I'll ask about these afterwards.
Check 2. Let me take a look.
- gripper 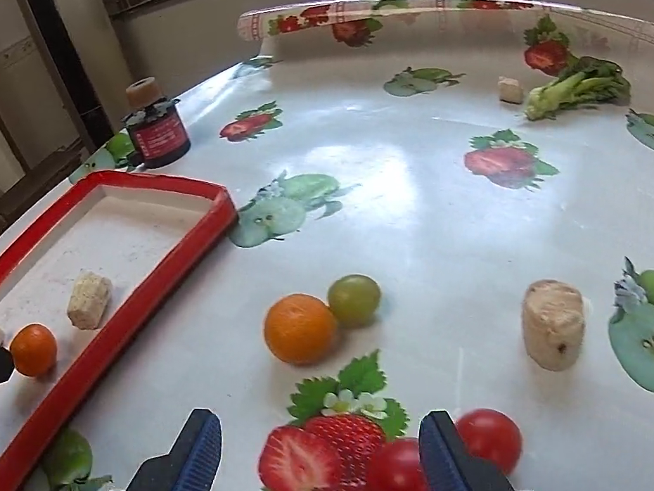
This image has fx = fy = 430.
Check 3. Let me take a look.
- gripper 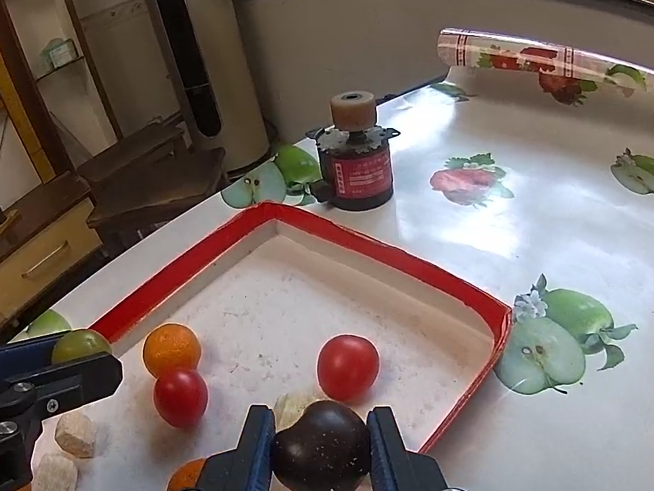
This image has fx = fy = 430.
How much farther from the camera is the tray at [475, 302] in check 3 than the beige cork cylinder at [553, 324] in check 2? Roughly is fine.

5 cm

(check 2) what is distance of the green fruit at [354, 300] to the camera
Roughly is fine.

22 cm

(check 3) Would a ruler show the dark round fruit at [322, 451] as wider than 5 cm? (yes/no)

no

